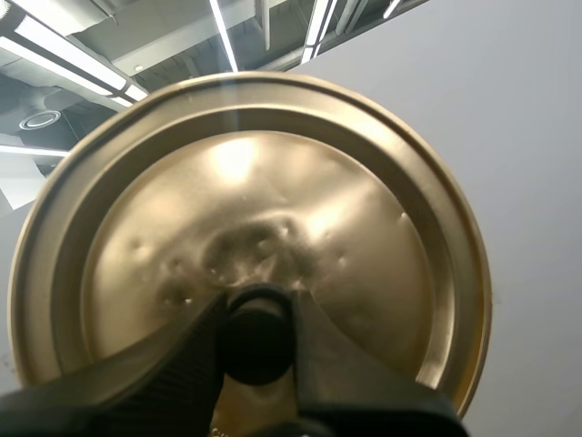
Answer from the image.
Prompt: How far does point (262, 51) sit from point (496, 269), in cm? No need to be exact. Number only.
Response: 287

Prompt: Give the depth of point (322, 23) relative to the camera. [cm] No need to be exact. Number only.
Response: 184

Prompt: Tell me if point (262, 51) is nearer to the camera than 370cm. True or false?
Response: True

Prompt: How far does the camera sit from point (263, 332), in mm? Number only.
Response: 111

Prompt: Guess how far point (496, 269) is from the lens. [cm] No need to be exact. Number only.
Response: 40

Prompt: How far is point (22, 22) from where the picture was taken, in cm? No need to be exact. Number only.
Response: 104

